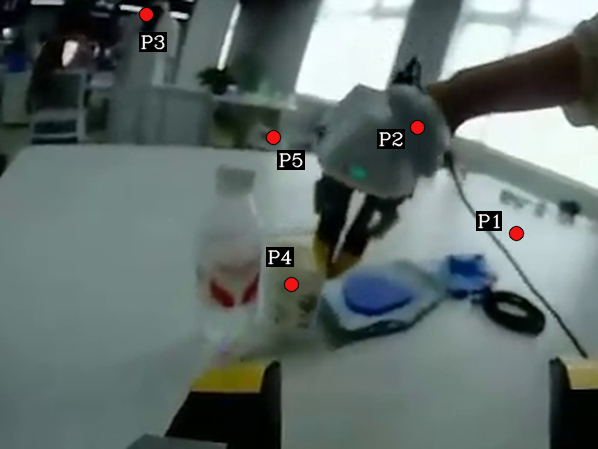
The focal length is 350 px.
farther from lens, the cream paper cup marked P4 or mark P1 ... mark P1
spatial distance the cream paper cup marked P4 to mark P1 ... 83 cm
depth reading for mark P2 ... 20 cm
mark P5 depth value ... 297 cm
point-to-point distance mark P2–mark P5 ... 288 cm
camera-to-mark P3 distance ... 210 cm
